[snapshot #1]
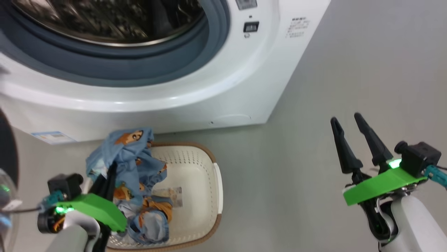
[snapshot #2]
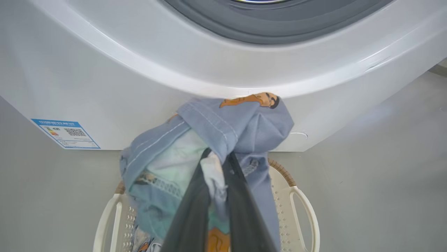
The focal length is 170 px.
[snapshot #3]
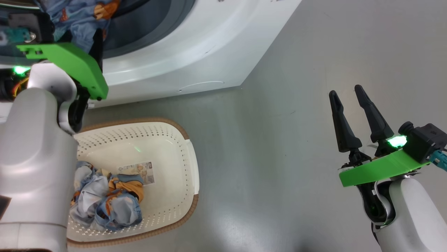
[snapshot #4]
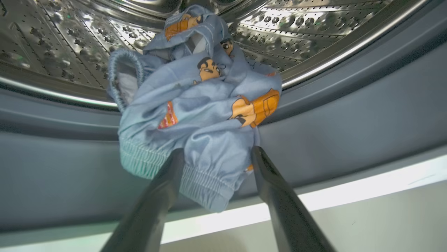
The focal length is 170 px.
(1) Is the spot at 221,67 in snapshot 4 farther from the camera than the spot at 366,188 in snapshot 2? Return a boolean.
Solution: false
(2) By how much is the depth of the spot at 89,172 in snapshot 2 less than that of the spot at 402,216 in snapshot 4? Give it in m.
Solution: 0.106 metres
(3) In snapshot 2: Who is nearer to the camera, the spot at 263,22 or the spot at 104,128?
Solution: the spot at 263,22
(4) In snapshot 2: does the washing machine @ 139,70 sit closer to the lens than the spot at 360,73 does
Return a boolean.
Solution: true
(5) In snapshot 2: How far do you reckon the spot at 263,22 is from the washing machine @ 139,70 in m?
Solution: approximately 0.145 metres
